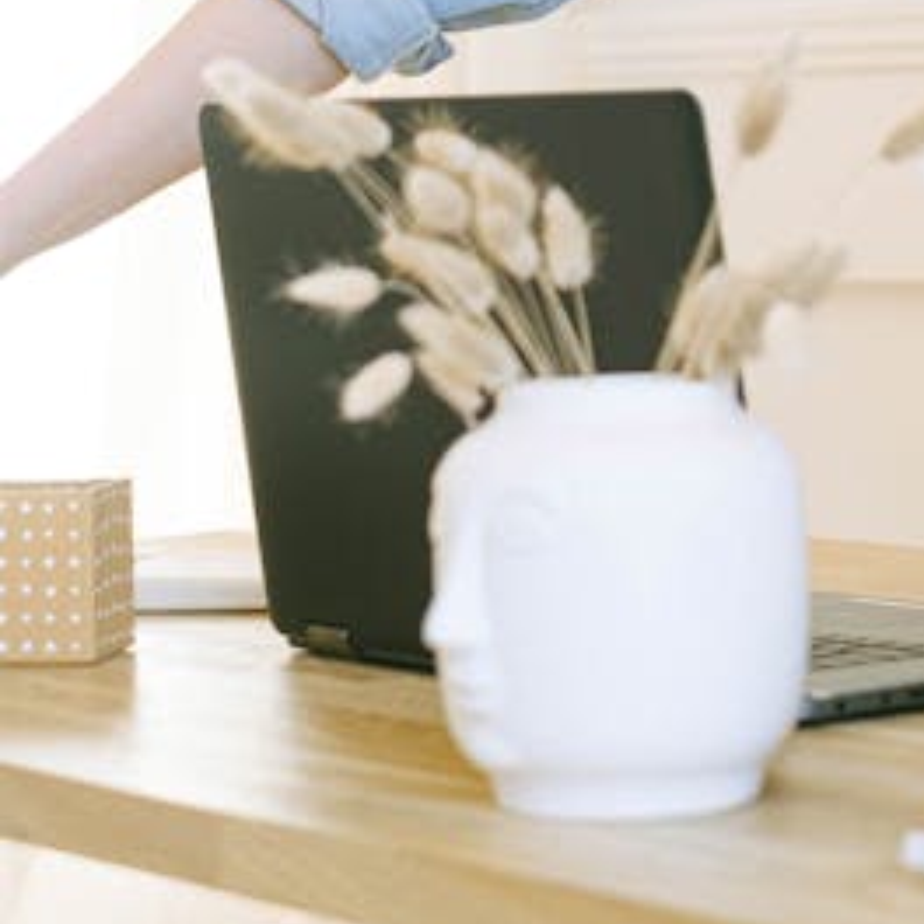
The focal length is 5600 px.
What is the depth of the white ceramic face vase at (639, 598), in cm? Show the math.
Endpoints: (617, 376), (617, 823)
Physical span ≈ 13.5 cm
Apparent span = 823 − 376 = 447 px
Depth = focal length × physical span / apparent span = 5600 × 13.5 / 447 = 169.1 cm
